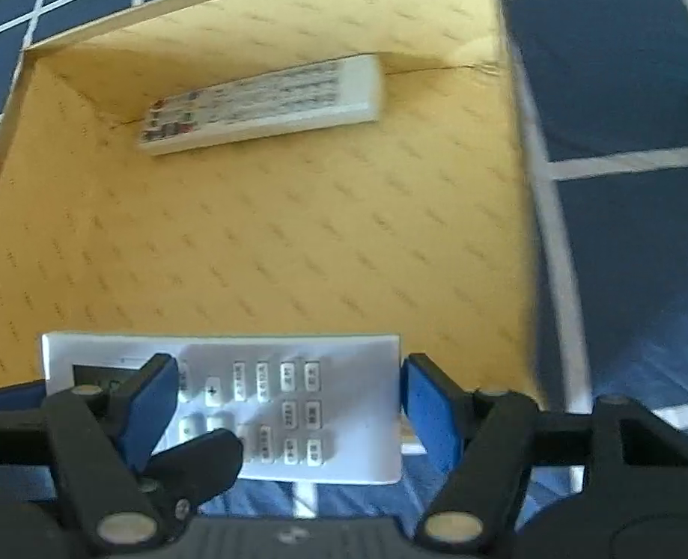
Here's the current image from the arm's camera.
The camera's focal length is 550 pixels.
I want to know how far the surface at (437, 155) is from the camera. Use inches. 13.3
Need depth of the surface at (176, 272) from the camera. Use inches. 14.3
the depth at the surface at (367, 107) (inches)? 13.1
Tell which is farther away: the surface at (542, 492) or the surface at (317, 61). surface at (317, 61)
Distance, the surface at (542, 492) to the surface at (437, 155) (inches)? 8.1
